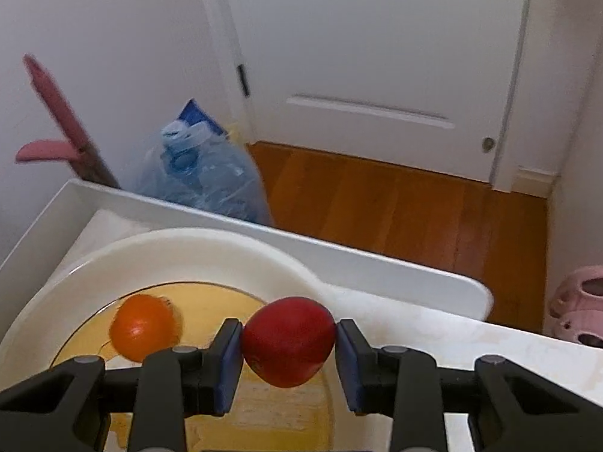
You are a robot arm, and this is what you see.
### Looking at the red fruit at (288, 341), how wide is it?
2.7 centimetres

